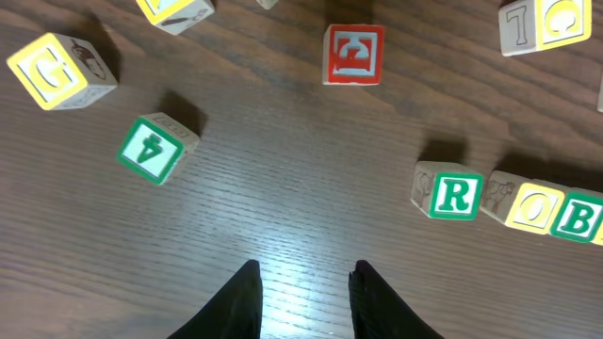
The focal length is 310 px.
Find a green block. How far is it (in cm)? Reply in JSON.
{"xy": [457, 186], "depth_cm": 18.3}
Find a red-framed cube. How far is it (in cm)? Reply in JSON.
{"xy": [352, 56], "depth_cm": 16.3}
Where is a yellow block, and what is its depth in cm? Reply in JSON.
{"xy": [539, 201], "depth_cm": 18.7}
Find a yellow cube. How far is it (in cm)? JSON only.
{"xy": [61, 71], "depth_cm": 15.9}
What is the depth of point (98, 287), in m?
0.224
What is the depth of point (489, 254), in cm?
22.9
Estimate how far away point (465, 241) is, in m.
0.226
